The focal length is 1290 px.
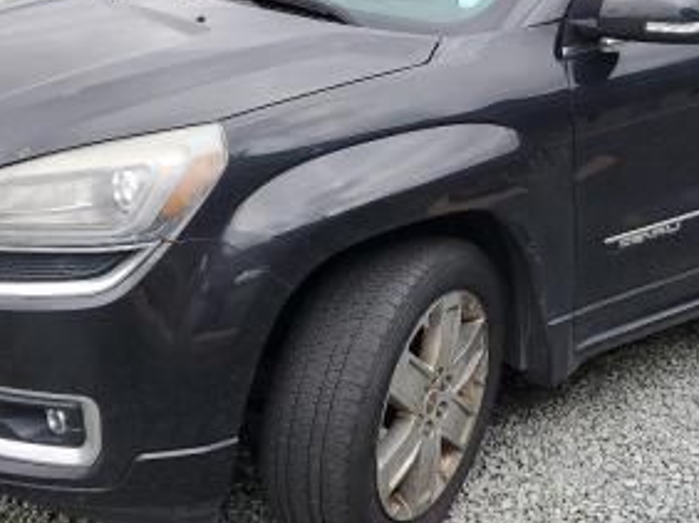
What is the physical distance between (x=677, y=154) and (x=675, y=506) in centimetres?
93

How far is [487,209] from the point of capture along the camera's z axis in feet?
10.00

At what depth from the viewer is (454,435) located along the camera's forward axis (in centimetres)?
317

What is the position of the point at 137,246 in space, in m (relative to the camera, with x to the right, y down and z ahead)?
(-0.42, -0.03, 2.65)

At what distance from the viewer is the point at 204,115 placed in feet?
9.05

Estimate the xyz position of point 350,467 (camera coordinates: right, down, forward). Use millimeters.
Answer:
(5, 449, 2866)

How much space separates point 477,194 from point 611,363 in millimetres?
1369

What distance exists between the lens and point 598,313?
341cm

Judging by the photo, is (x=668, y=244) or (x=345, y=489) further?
(x=668, y=244)

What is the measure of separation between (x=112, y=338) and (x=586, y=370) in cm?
192

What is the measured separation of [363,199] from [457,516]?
0.97 metres

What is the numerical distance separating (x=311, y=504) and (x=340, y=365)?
0.33 m

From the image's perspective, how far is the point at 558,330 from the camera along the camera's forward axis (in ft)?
10.9

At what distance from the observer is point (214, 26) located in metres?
3.29

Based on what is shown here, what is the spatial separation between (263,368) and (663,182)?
123cm

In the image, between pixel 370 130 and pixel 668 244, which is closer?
pixel 370 130

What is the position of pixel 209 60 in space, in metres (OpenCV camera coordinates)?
(-0.32, -0.46, 3.00)

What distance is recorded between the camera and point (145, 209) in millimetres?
2658

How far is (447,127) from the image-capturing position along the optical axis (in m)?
2.97

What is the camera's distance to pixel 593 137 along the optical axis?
127 inches

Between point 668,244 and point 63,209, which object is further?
point 668,244
